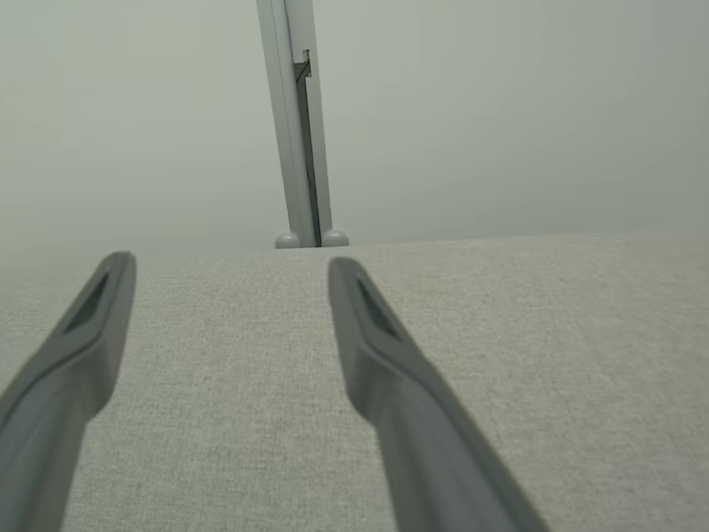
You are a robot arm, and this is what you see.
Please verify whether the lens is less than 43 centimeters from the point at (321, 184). No
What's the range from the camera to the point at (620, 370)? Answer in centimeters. Approximately 28.5 centimeters
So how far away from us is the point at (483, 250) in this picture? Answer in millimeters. Approximately 423 millimeters
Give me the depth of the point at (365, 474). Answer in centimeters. Approximately 22.7 centimeters
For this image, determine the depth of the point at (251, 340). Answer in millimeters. Approximately 308 millimeters
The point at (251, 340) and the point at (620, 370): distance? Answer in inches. Approximately 7.8 inches
